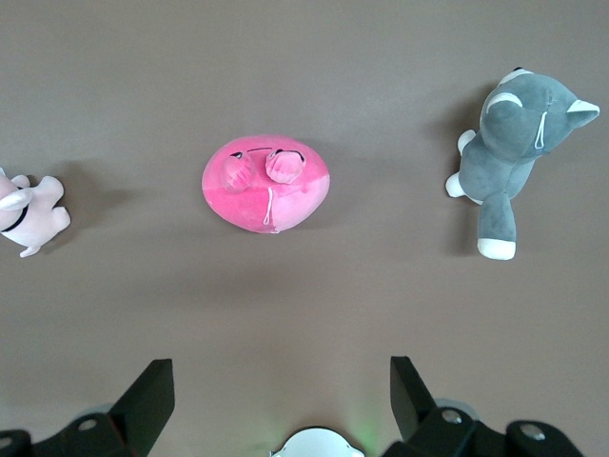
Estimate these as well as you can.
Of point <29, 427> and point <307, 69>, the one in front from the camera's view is point <307, 69>.
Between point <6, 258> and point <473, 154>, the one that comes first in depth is point <473, 154>.
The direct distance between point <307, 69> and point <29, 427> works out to 0.881 m.
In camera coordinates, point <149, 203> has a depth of 0.644 m.
